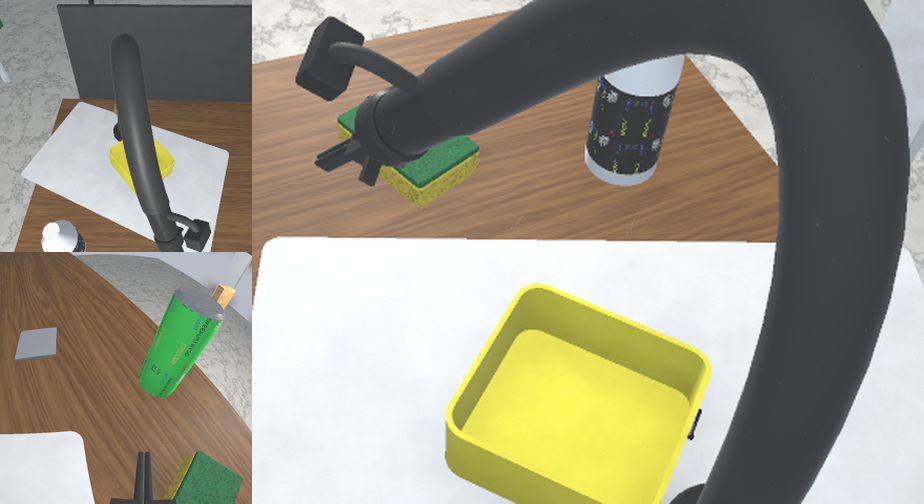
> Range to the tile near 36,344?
About 0.232 m.
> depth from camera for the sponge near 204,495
Estimated at 0.122 m.
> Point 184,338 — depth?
Around 0.140 m.
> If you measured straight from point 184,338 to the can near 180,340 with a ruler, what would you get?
It comes to 0.004 m.
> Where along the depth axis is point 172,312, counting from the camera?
Roughly 0.135 m.
